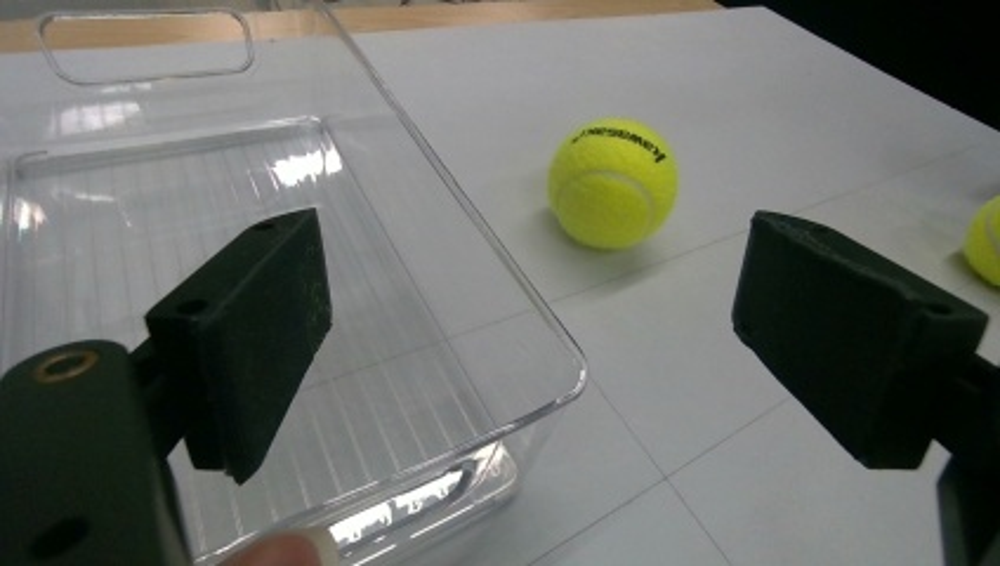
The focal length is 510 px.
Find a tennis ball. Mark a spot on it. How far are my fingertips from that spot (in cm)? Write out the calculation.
Where the fingertips would meet: at (522, 260), depth ≈ 10.8 cm
Tennis ball: at (612, 170), depth ≈ 23.7 cm
Ahead = object depth − fingertip depth = 23.7 − 10.8 = 12.9 cm
Right of the fingertips ≈ 4.7 cm
Down from the fingertips ≈ -4.7 cm
Distance = √(ahead² + right² + down²) = √(12.9² + 4.7² + (-4.7)²) = 14.5 cm
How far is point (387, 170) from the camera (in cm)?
23.9
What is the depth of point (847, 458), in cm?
21.8
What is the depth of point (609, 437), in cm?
20.5
